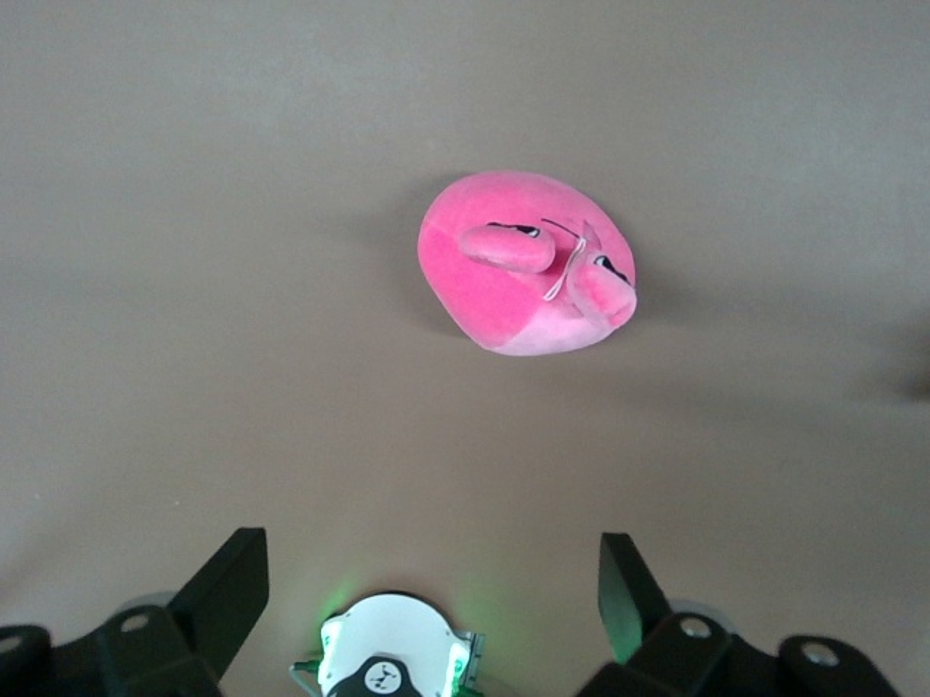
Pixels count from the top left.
Gripper shoves the pink toy sideways, camera view: which way does it go, right or left?
Right
From the wrist camera's view, on which side of the gripper, left or right, could another object sit without sharing the pink toy's side?
Left
